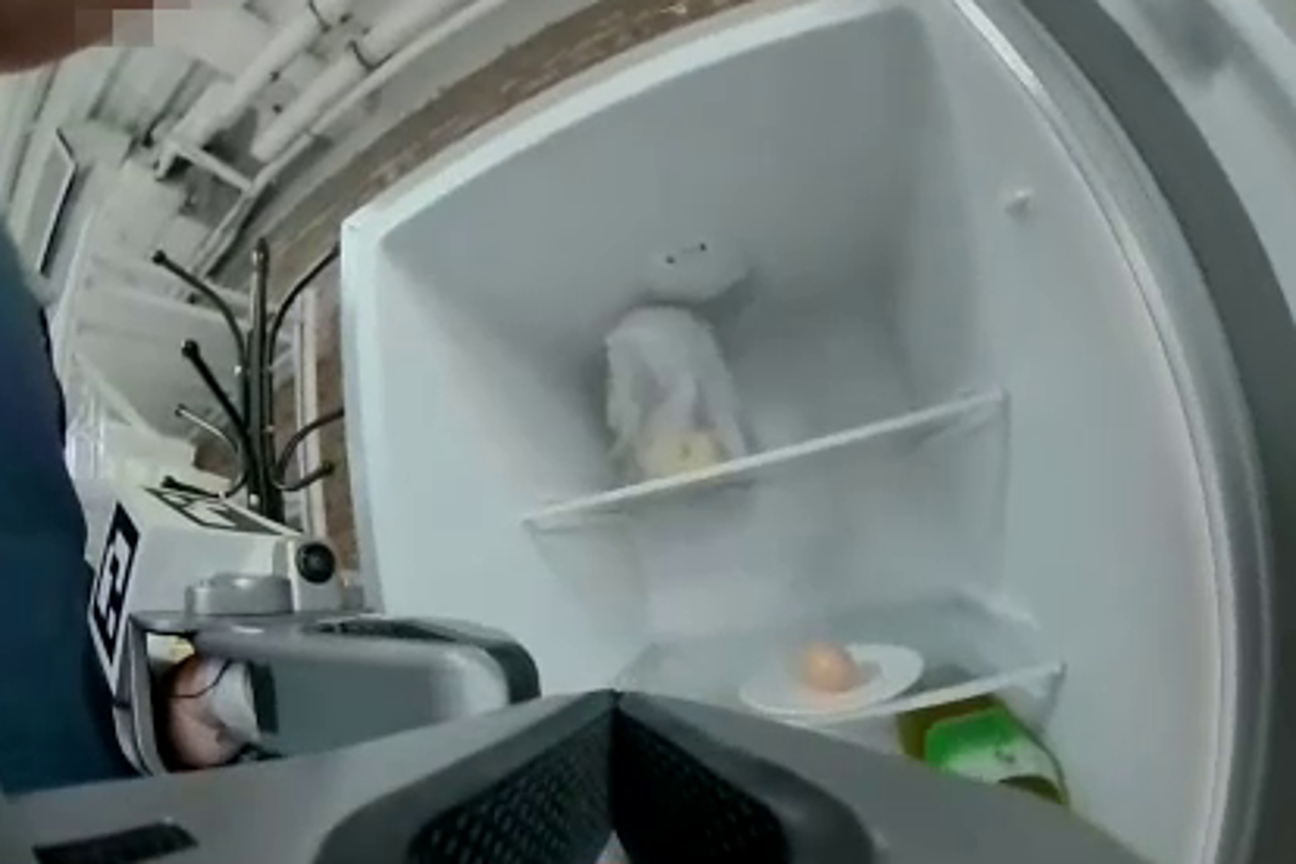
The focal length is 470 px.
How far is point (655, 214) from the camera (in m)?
0.356
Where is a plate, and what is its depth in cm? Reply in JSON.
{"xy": [774, 693], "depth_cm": 36.0}
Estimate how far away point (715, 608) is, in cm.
62.5
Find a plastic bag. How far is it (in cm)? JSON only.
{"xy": [671, 399], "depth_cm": 47.7}
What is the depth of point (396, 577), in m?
0.286
